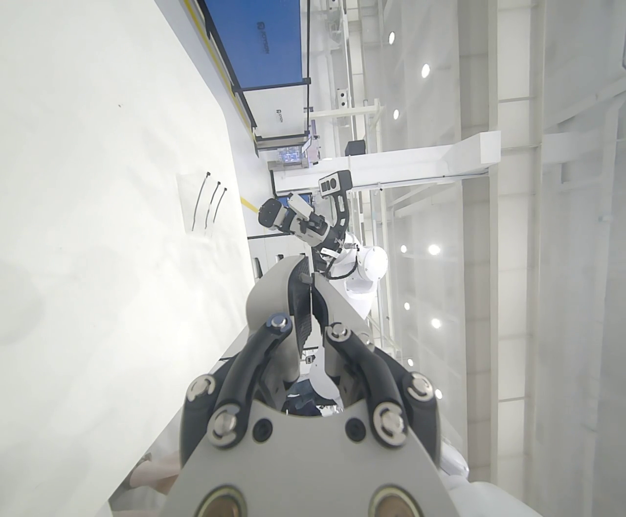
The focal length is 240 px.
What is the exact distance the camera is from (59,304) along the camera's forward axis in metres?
0.164

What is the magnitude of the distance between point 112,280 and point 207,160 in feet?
1.238

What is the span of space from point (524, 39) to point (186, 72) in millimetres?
3306

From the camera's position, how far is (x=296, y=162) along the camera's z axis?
3738 mm

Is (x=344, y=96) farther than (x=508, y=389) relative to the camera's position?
Yes

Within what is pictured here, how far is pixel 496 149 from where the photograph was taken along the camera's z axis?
2123 millimetres

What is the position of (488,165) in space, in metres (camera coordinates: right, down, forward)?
(1.858, -1.060, 2.248)

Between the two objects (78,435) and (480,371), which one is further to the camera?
(480,371)

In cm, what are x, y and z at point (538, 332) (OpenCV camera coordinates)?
(243.6, 64.4, 226.5)

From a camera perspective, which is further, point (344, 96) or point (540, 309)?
point (344, 96)

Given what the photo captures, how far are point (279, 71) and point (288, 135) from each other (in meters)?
1.343

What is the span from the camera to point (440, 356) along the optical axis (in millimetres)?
3629

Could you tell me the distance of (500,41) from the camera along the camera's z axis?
196.0 centimetres

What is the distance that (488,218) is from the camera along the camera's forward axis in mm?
2658

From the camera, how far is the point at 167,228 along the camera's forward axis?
327 millimetres

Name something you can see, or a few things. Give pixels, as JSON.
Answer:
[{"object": "thin black zip tie", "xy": [305, 279]}]

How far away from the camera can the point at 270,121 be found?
3183 millimetres

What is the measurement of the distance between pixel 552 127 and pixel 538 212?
789 millimetres
